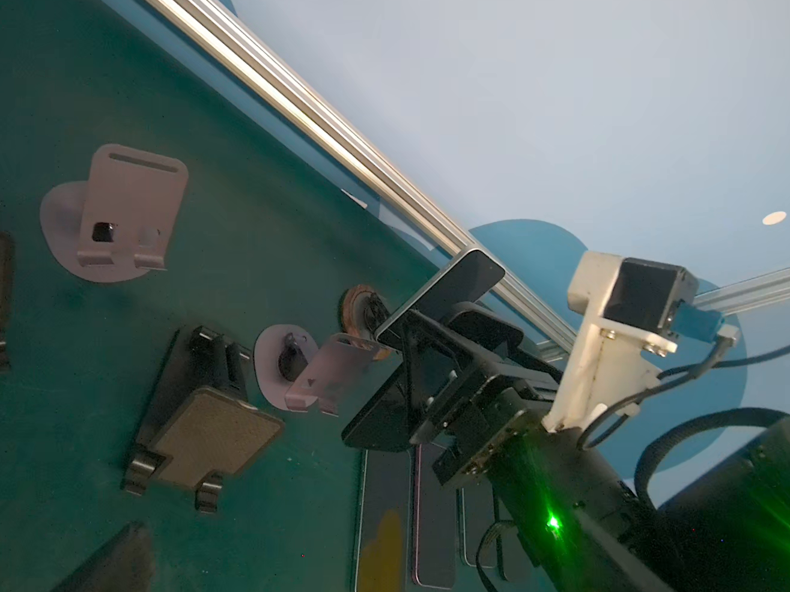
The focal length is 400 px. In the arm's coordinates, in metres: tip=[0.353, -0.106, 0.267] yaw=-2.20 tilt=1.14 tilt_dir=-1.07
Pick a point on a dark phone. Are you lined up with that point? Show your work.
Dark phone: pixel (378, 416)
Spot straight below the gripper: (75, 539)
Offset right in the image ≈ 0.130 m
Offset up in the image ≈ 0.066 m
Image right, in the arm's axes = (cos(yaw), sin(yaw)) = (cos(-2.20), sin(-2.20)) = (-0.589, -0.808)
Image up, in the arm's axes = (-sin(yaw), cos(yaw)) = (0.808, -0.589)
Move = offset right × image right + offset up × image up = 0.130 × (-0.589, -0.808) + 0.066 × (0.808, -0.589) = (-0.023, -0.144) m
Target = tip + move = (0.353, -0.106) + (-0.023, -0.144) = (0.330, -0.250) m
Length of the move = √((-0.023)² + (-0.144)²) = 0.146 m
Lined up (within 0.02 m)? 0.146 ≥ 0.02, so no
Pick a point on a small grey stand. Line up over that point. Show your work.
Small grey stand: pixel (304, 378)
Spot straight below the gripper: (75, 539)
Offset right in the image ≈ 0.129 m
Offset up in the image ≈ 0.113 m
Image right, in the arm's axes = (cos(yaw), sin(yaw)) = (cos(-2.20), sin(-2.20)) = (-0.589, -0.808)
Image up, in the arm's axes = (-sin(yaw), cos(yaw)) = (0.808, -0.589)
Move = offset right × image right + offset up × image up = 0.129 × (-0.589, -0.808) + 0.113 × (0.808, -0.589) = (0.015, -0.171) m
Target = tip + move = (0.353, -0.106) + (0.015, -0.171) = (0.368, -0.277) m
Length of the move = √(0.015² + (-0.171)²) = 0.172 m
Lined up before moving (within 0.02 m)? 0.172 ≥ 0.02, so no
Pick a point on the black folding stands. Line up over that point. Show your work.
Black folding stands: pixel (211, 435)
Spot straight below the gripper: (75, 539)
Offset right in the image ≈ 0.047 m
Offset up in the image ≈ 0.056 m
Image right, in the arm's axes = (cos(yaw), sin(yaw)) = (cos(-2.20), sin(-2.20)) = (-0.589, -0.808)
Image up, in the arm's axes = (-sin(yaw), cos(yaw)) = (0.808, -0.589)
Move = offset right × image right + offset up × image up = 0.047 × (-0.589, -0.808) + 0.056 × (0.808, -0.589) = (0.018, -0.071) m
Target = tip + move = (0.353, -0.106) + (0.018, -0.071) = (0.371, -0.177) m
Length of the move = √(0.018² + (-0.071)²) = 0.073 m
Lined up before moving (within 0.02 m)? 0.073 ≥ 0.02, so no
